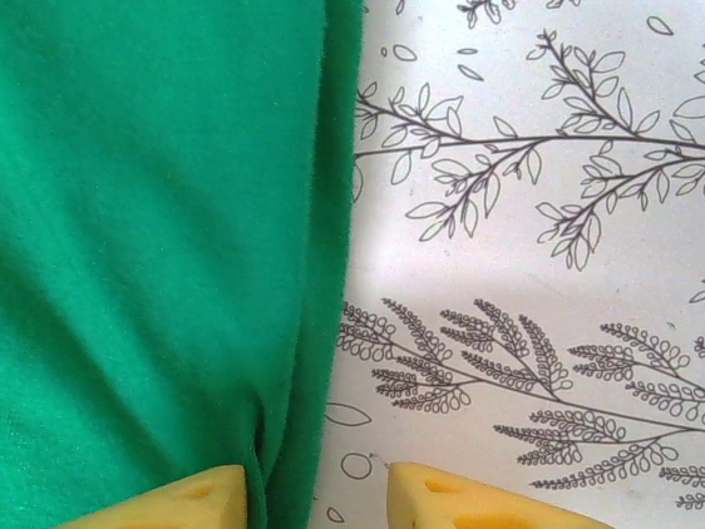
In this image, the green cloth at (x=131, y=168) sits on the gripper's left.
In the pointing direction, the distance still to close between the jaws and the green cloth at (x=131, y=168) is 36mm.
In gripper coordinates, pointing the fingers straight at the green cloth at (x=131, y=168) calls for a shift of 39mm to the left and 53mm up.
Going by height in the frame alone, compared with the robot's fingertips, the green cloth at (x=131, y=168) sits higher.
